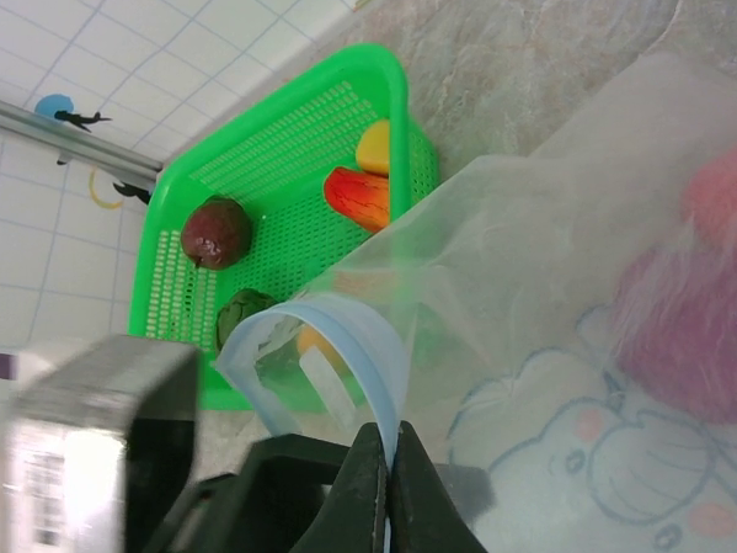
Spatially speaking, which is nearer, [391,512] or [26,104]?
[391,512]

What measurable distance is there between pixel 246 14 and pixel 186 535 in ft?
1.923

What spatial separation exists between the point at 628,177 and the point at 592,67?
9.6 centimetres

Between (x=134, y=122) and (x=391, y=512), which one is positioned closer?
(x=391, y=512)

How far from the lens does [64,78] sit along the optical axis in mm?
659

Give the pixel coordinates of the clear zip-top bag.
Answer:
[521, 223]

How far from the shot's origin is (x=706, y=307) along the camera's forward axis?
0.780 feet

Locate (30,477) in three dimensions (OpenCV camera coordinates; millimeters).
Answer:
(-70, 41, 100)

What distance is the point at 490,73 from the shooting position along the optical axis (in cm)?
39.0

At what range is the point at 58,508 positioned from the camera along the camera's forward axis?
0.101 m

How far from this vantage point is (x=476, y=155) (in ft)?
1.249

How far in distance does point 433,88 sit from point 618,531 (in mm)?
359

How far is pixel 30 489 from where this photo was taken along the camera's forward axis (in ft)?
0.329

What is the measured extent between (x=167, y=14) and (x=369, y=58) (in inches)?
14.21

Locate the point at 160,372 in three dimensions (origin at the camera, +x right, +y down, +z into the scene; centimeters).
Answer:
(-4.8, 2.2, 11.2)

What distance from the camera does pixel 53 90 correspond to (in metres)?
0.679

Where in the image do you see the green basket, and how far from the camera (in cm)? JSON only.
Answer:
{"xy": [288, 149], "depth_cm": 46.3}

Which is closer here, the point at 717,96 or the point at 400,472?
the point at 400,472

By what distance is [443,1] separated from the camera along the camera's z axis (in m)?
0.443

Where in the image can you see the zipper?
(354,334)
